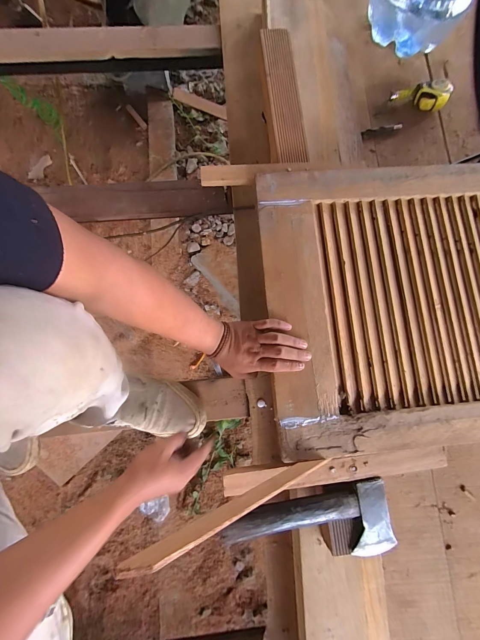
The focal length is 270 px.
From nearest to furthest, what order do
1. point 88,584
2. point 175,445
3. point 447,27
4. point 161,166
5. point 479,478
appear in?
point 175,445 → point 479,478 → point 447,27 → point 88,584 → point 161,166

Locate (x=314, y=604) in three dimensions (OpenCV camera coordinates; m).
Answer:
(0.126, 0.480, 0.462)

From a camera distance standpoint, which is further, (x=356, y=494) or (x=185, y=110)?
(x=185, y=110)

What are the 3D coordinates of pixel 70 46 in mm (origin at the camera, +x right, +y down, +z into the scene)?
(-461, -745, 746)

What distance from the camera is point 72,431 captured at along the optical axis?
22.26 inches

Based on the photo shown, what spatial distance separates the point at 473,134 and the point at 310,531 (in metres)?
1.022

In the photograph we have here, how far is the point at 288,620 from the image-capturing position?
1.656ft

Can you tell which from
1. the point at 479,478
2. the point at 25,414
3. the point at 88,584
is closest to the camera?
the point at 25,414

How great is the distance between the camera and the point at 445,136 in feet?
2.392

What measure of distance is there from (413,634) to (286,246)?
77.1 cm

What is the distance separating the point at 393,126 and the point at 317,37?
11.83 inches

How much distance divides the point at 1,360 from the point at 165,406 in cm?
41.6

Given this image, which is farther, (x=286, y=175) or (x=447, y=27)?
(x=447, y=27)

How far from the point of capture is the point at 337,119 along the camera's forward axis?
0.652 m

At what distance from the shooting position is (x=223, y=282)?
57.92 inches

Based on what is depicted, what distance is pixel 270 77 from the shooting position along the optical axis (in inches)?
22.37

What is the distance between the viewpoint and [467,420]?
17.55 inches

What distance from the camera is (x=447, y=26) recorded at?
712 mm

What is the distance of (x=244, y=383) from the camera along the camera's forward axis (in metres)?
0.605

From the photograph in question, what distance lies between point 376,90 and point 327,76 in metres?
0.172

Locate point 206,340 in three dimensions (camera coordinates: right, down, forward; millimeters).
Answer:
(-53, 33, 438)

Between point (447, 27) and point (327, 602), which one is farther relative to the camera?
point (447, 27)

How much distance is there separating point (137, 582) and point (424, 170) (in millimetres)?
1887
